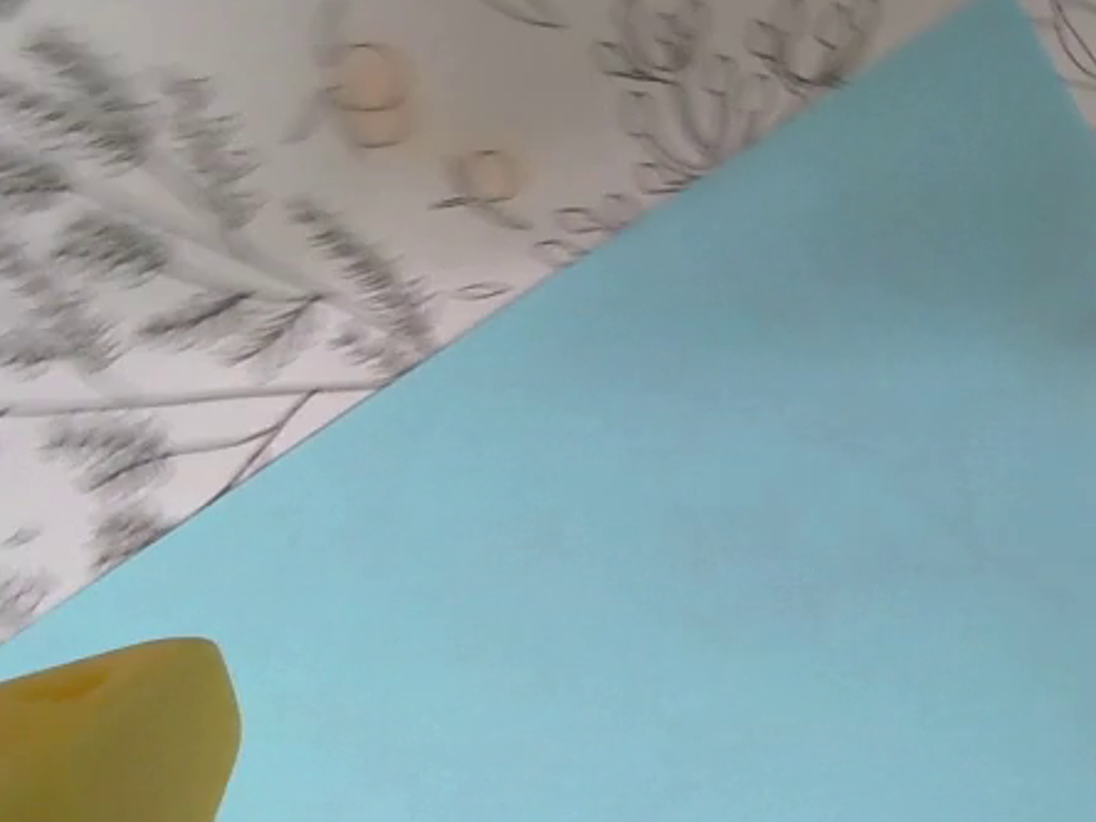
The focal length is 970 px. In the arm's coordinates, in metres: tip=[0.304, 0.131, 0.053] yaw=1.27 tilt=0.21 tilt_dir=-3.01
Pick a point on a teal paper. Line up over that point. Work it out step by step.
Teal paper: at (761, 568)
Going straight down, the gripper lands at: (725, 480)
Error right in the picture ≈ 0.005 m
Error up in the picture ≈ -0.014 m
Picture right, in the arm's axes = (cos(yaw), sin(yaw)) = (cos(1.27), sin(1.27)) = (0.296, 0.955)
Picture up, in the arm's axes = (-sin(yaw), cos(yaw)) = (-0.955, 0.296)
Move = error right * picture right + error up * picture up = 0.005 * (0.296, 0.955) + (-0.014) * (-0.955, 0.296) = (0.015, 0.001) m
Goal = tip + move = (0.304, 0.131) + (0.015, 0.001) = (0.319, 0.132) m
Length of the move = sqrt(0.015^2 + 0.001^2) = 0.015 m
Lined up before the move (within 0.02 m)? 0.015 < 0.02, so yes
